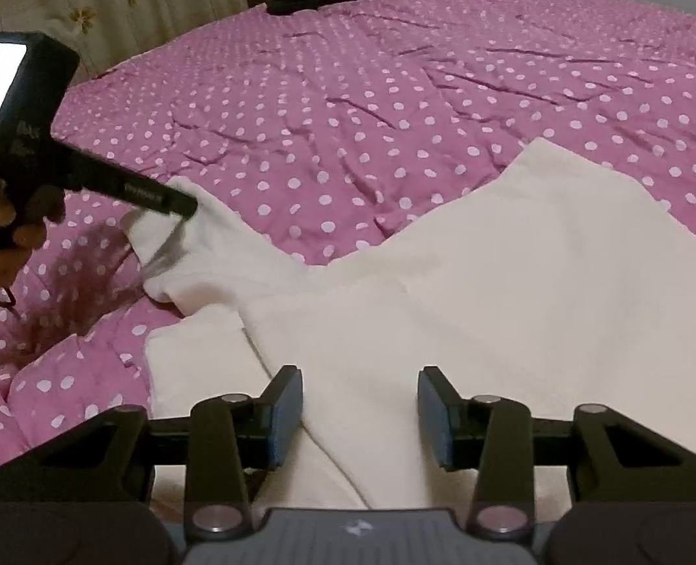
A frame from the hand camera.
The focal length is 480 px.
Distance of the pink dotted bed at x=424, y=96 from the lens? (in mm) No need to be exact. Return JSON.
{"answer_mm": 423}
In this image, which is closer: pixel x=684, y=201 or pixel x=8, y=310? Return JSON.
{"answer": "pixel x=684, y=201"}
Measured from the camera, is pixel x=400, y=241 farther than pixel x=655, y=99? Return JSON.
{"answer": false}
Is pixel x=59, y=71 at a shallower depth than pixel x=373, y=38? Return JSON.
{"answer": true}
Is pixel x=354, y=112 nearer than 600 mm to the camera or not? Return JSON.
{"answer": true}
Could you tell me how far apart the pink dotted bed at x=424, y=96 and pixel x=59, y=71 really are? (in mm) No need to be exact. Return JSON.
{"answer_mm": 317}
